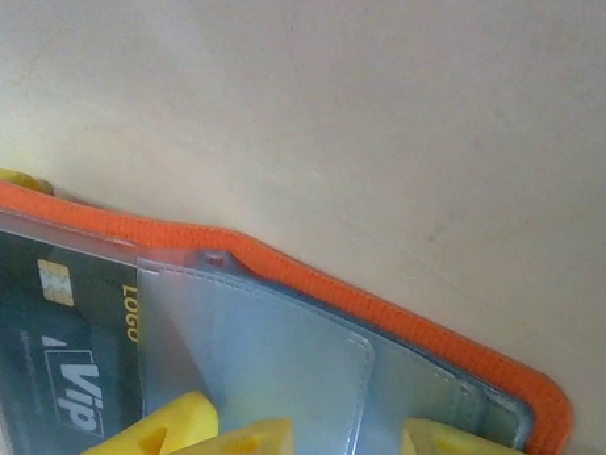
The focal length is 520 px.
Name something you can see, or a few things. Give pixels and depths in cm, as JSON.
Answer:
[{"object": "holder", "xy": [358, 304], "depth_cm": 9.3}]

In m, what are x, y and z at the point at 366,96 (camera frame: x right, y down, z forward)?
(0.010, -0.020, 0.082)

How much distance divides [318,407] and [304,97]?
0.192ft

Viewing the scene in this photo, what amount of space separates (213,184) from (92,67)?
4.4cm

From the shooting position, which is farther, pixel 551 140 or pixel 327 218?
pixel 327 218

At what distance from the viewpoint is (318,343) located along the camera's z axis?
0.317 feet

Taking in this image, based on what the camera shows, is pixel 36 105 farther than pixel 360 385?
Yes

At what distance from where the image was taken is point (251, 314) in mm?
102

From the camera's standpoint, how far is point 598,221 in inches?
2.54

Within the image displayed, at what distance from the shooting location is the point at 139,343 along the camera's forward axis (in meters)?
0.116

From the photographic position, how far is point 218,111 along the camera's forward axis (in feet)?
0.338

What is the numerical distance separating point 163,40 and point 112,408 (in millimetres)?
86

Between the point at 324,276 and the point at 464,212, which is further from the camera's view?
the point at 324,276

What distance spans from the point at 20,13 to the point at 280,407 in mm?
118

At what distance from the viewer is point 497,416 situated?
0.079m

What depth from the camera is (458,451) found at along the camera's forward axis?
75 millimetres

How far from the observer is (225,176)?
0.352 feet

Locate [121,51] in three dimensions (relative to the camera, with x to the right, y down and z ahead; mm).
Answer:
(-39, -38, 117)
